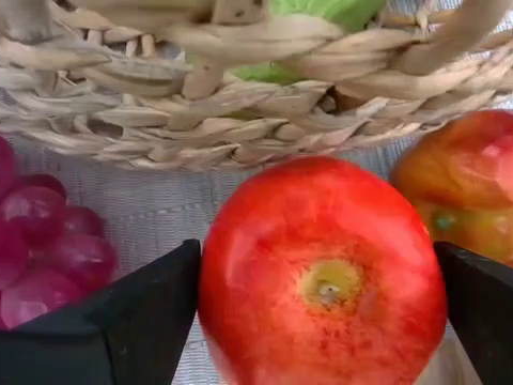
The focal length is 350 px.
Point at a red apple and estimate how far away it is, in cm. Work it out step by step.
Location: (324, 298)
Opposite edges: (202, 271), (438, 271)
Span in pixels = 438 - 202 = 236 px
Physical span ≈ 6.0 cm
Distance from the camera = focal length · physical span / span in pixels = 350 · 6.0 / 236 = 8.9 cm
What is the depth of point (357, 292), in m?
0.084
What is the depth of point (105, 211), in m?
0.135
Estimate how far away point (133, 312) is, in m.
0.067
